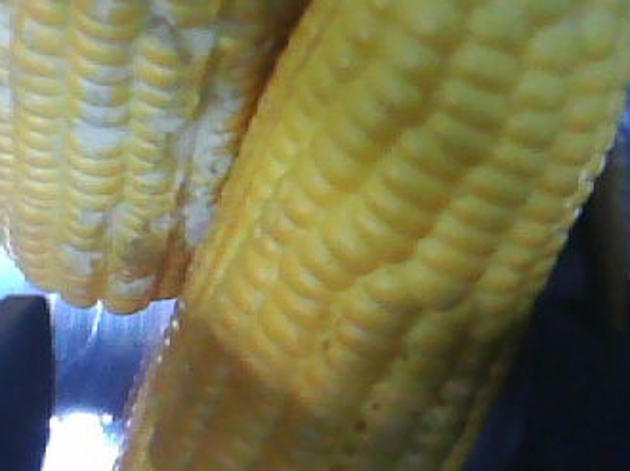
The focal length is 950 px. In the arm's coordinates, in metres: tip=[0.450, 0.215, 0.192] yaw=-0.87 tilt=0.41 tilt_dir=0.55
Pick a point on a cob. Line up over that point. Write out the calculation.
Cob: pixel (434, 128)
Where the gripper would land: (301, 367)
Gap right in the image ≈ 0.010 m
Gap up in the image ≈ 0.030 m
Image right, in the arm's axes = (cos(yaw), sin(yaw)) = (cos(-0.87), sin(-0.87)) = (0.645, -0.764)
Image up, in the arm's axes = (-sin(yaw), cos(yaw)) = (0.764, 0.645)
Move = gap right * image right + gap up * image up = 0.010 * (0.645, -0.764) + 0.030 * (0.764, 0.645) = (0.029, 0.012) m
Target = tip + move = (0.450, 0.215) + (0.029, 0.012) = (0.479, 0.227) m
Length of the move = sqrt(0.029^2 + 0.012^2) = 0.031 m
Lined up before the move (within 0.02 m)? 0.031 >= 0.02, so no
